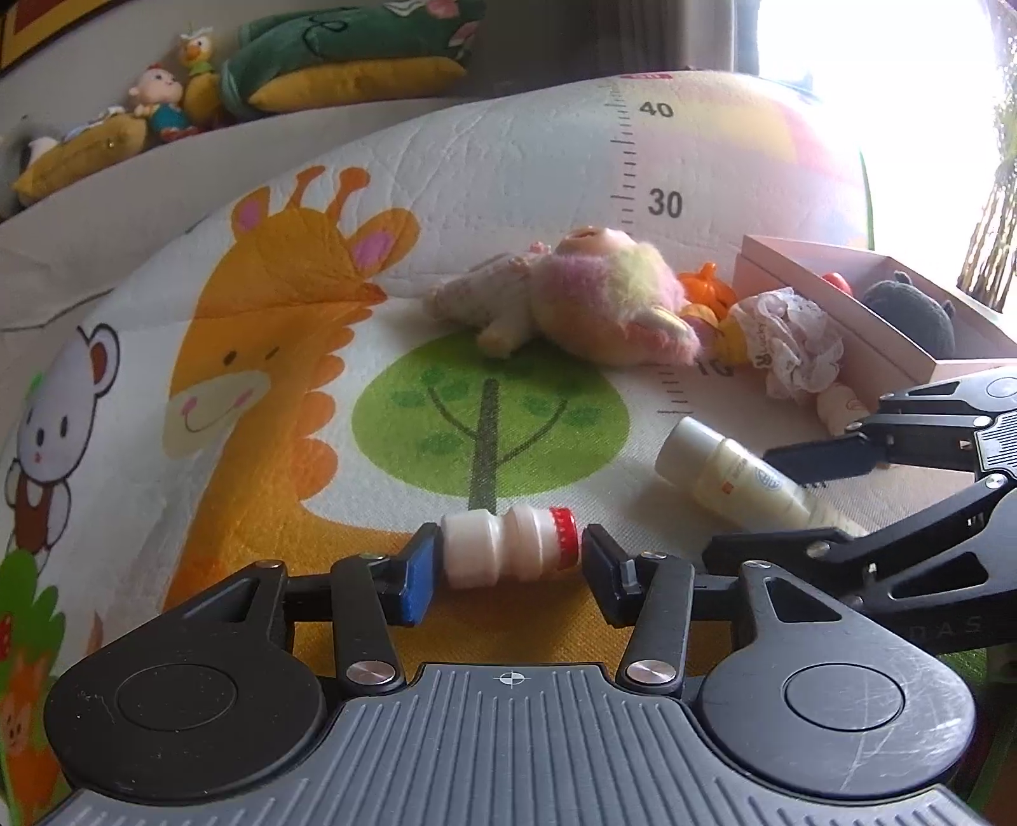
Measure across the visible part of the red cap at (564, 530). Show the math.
Real span ~ 1.9 cm
Edges: (561, 507), (570, 567)
Span in pixels = sqrt((570 - 561)**2 + (567 - 507)**2) = 61 px
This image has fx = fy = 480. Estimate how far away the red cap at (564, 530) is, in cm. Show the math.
Distance from the camera = focal length * real span / span in pixels = 480 * 1.9 / 61 = 15.0 cm
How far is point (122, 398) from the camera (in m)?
0.323
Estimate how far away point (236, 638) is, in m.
0.060
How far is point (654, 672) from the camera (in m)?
0.061
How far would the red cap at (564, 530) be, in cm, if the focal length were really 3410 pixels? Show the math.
Distance from the camera = focal length * real span / span in pixels = 3410 * 1.9 / 61 = 106.2 cm
